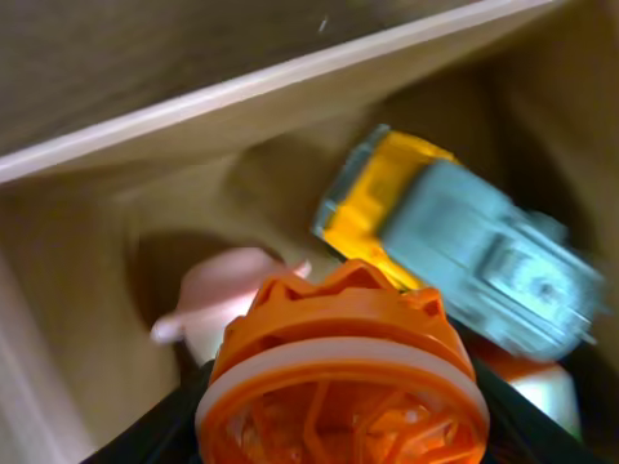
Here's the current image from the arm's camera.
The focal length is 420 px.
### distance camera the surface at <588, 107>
14.0 cm.

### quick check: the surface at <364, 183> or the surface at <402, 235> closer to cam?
The surface at <402, 235>.

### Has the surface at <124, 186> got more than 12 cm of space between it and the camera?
Yes.

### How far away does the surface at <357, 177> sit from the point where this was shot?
15.9 cm.

